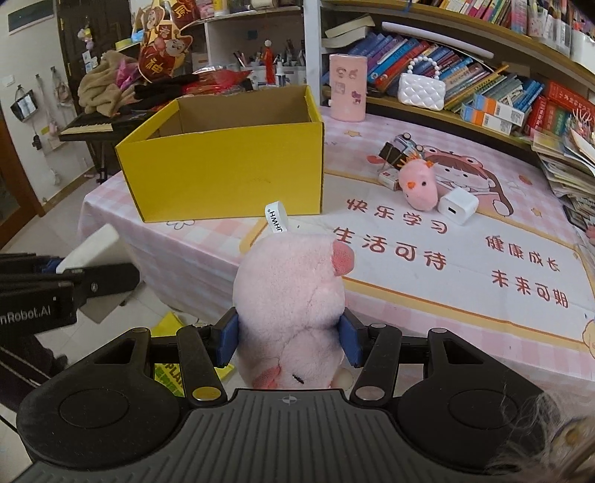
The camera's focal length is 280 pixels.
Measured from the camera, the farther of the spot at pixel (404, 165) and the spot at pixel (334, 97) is the spot at pixel (334, 97).
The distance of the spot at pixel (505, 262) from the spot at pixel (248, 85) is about 83 centimeters.
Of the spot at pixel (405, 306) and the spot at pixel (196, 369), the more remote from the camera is the spot at pixel (405, 306).
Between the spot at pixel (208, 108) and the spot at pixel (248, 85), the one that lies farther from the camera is the spot at pixel (248, 85).
